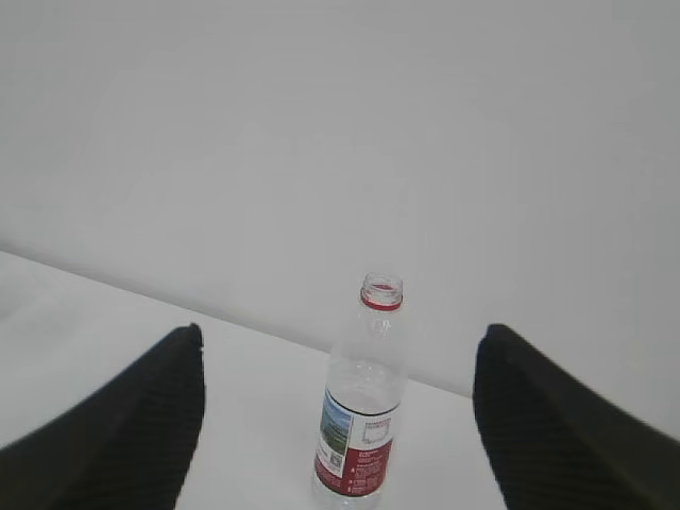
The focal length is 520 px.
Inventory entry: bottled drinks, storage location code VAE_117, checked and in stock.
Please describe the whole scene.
A clear plastic bottle with a red and white label stands upright on a plain white surface, with a pale grey wall behind it. Two dark gripper fingers reach in from the lower left and lower right, one on each side of the bottle. Nothing else stands out in the scene.
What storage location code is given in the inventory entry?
The storage location code is VAE_117.
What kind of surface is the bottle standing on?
A plain white surface
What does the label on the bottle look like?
The label is mostly red and white, with a small landscape-like picture in blue and green on one side.
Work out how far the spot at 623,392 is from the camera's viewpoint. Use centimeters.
55.3 centimetres
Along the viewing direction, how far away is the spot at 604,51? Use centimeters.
44.7 centimetres
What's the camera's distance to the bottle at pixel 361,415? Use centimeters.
39.1 centimetres
